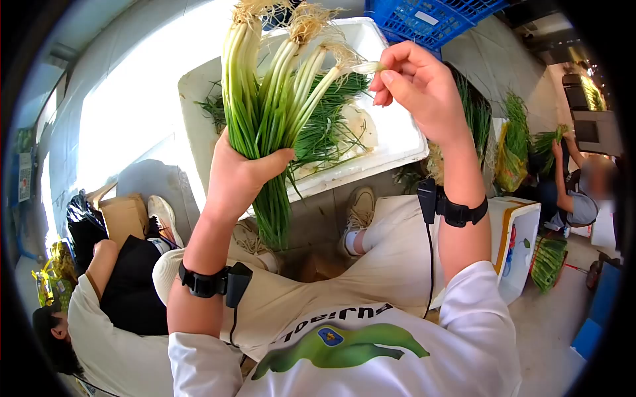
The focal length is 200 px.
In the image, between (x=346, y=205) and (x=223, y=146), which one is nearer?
(x=223, y=146)

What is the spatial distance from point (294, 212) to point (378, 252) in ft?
1.20

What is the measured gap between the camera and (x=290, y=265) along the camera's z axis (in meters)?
0.73

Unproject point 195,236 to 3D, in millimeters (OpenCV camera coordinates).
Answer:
(-148, 36, 213)

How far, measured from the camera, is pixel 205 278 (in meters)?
0.23

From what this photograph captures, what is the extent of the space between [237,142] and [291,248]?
2.035 ft

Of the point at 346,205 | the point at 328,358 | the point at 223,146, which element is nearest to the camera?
the point at 223,146

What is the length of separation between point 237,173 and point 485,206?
1.035 feet

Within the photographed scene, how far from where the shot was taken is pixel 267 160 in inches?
8.02

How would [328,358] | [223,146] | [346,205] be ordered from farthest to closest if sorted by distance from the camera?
[346,205]
[328,358]
[223,146]

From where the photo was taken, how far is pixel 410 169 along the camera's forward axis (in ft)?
2.50

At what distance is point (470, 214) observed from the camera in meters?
0.22

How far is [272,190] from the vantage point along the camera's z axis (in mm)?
250

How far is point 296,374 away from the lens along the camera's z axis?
0.626 feet

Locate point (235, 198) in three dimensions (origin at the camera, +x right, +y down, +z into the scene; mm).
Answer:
(-86, -8, 201)

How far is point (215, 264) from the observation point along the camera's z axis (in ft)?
0.76

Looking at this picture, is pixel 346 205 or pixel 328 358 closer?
pixel 328 358

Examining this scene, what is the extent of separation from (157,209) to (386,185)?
2.999 ft

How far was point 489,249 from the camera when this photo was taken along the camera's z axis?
24.5 cm

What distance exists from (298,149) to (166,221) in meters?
0.59

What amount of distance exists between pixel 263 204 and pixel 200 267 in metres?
0.12

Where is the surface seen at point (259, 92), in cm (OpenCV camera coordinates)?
(-6.2, -12.0, 18.5)
